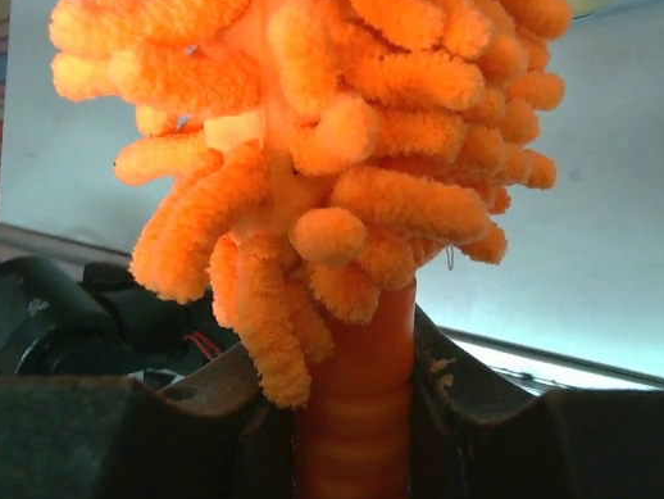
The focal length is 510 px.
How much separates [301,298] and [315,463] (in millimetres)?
34

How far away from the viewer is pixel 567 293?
0.924 feet

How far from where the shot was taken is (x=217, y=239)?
0.077 metres

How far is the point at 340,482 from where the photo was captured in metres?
0.095

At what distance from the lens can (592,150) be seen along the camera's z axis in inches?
10.75

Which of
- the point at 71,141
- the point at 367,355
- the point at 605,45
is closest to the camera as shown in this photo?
the point at 367,355

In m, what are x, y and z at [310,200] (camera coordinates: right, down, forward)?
(-0.003, -0.008, 0.081)

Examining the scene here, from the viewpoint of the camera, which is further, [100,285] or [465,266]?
[100,285]

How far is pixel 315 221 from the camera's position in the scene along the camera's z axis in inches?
2.99

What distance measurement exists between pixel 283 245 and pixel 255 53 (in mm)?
29

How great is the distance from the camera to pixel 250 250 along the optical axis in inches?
3.22

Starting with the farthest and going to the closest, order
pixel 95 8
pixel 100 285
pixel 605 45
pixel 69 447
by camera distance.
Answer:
1. pixel 100 285
2. pixel 605 45
3. pixel 95 8
4. pixel 69 447

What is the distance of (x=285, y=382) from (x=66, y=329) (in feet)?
0.854

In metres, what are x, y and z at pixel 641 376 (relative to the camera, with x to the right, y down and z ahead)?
(0.168, 0.069, 0.265)

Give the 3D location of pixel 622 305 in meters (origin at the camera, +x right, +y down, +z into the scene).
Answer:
(0.159, 0.031, 0.268)

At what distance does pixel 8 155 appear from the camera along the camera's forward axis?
0.530m

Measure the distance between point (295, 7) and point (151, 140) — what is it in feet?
0.116

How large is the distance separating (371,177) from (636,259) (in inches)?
9.69

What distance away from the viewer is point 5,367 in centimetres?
29.3

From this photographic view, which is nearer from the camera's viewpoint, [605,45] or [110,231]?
[605,45]

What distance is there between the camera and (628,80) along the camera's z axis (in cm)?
26.3

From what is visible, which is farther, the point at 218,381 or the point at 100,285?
the point at 100,285

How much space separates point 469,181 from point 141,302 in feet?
1.102
